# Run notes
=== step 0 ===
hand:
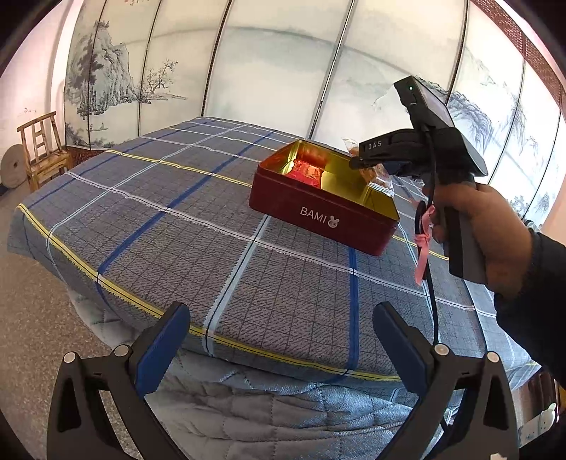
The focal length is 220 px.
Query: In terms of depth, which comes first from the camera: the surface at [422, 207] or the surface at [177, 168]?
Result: the surface at [422, 207]
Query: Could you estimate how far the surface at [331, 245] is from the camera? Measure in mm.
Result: 239 millimeters
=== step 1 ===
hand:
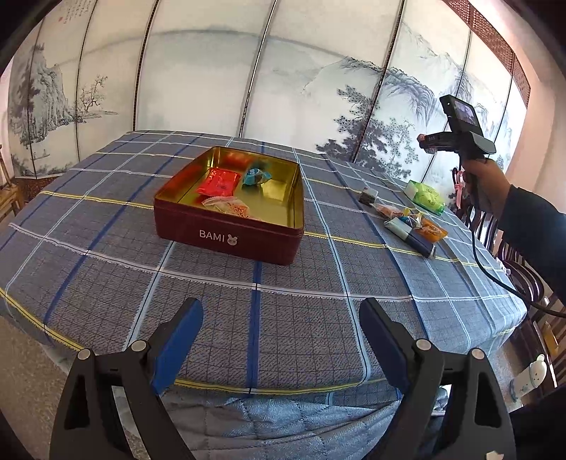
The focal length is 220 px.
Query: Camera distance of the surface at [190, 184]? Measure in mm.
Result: 332 millimeters
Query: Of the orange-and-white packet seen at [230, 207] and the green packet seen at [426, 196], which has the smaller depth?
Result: the orange-and-white packet
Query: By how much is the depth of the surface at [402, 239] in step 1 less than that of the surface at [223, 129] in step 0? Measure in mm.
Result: 170 millimeters
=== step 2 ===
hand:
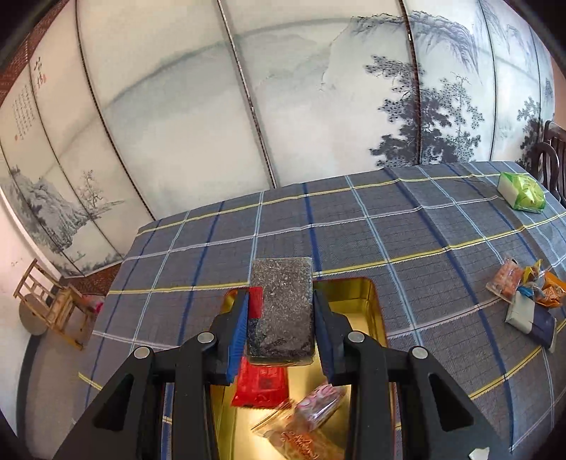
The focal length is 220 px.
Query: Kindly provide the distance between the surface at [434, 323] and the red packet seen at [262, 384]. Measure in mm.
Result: 214 millimeters
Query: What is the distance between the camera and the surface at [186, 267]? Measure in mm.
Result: 388 millimeters
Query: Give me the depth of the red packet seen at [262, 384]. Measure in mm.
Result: 195 millimeters
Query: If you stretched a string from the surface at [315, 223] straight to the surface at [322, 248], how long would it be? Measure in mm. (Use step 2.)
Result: 67 millimeters
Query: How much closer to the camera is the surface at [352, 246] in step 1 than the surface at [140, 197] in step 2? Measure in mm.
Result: 375 millimeters
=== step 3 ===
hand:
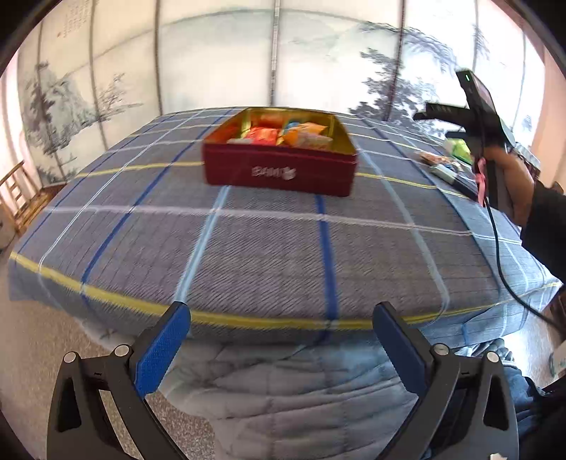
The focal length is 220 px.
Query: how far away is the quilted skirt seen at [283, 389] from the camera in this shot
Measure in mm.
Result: 153 millimeters
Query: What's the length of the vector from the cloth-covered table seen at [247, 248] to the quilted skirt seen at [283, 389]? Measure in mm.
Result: 124 millimeters
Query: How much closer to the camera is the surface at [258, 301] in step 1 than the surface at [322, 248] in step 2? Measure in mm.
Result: 140 millimeters
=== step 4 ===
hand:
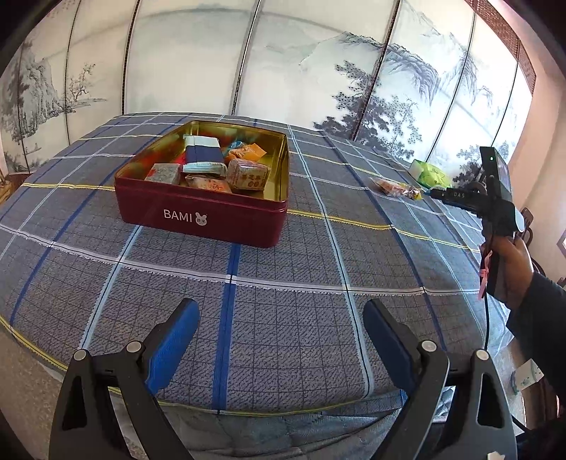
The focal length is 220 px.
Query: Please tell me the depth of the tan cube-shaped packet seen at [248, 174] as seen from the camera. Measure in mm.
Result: 252 millimeters
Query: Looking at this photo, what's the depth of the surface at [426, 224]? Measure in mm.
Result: 350 millimeters
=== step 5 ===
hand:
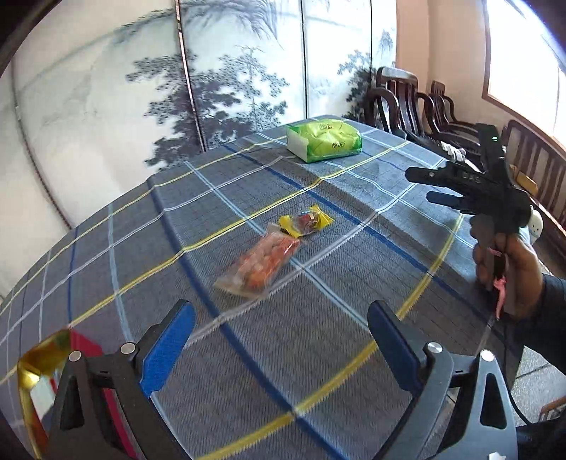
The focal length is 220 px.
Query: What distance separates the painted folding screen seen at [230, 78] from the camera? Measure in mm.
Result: 519 millimeters
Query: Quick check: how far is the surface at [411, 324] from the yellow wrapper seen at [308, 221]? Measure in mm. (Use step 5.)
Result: 163 millimeters
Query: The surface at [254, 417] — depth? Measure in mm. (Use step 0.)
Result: 146 millimeters
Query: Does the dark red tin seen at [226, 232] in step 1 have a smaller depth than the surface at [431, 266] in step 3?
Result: no
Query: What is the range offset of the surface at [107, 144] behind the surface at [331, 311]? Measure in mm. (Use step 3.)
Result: 733 millimeters
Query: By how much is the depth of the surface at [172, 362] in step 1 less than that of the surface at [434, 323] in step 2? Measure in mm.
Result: 136 millimeters
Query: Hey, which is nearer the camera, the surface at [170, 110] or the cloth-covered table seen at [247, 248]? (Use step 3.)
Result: the cloth-covered table seen at [247, 248]
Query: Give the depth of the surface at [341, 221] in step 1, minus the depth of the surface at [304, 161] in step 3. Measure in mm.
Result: 159 millimeters
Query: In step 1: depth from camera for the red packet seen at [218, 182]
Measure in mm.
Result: 348 millimeters
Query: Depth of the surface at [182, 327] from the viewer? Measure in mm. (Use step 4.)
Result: 84 millimeters
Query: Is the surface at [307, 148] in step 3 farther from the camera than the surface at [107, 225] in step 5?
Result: no
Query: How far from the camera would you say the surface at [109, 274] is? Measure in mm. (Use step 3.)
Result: 141 millimeters
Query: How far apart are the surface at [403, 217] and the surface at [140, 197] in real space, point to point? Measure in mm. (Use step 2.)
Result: 841 millimeters
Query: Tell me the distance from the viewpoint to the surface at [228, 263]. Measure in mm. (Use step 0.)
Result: 181 millimeters
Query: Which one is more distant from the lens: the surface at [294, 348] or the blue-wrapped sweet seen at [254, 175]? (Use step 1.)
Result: the blue-wrapped sweet seen at [254, 175]
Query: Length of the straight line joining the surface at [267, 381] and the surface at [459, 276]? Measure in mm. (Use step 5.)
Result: 249 millimeters
